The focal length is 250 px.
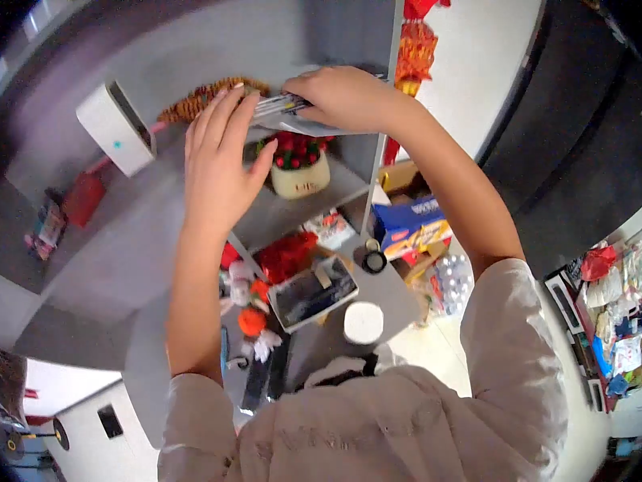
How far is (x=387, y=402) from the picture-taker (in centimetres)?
21.0

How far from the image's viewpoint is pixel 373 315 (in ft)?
1.661

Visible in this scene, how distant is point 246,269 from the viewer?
2.098ft

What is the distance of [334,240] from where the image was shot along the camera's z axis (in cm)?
70.6

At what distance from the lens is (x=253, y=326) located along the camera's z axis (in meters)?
0.602

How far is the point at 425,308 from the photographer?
128.4 cm

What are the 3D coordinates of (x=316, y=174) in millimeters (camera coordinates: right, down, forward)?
(-9, -131, 477)

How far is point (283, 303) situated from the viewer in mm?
516

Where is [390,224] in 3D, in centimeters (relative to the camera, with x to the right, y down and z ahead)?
(22.4, -5.3, 78.0)

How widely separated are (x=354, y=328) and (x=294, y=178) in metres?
0.331

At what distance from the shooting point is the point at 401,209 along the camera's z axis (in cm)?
79.0

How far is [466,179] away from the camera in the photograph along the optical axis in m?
0.196

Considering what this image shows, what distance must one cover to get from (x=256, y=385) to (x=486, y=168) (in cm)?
188.3

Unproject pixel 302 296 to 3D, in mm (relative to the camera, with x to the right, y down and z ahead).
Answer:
(-39, 119, 518)
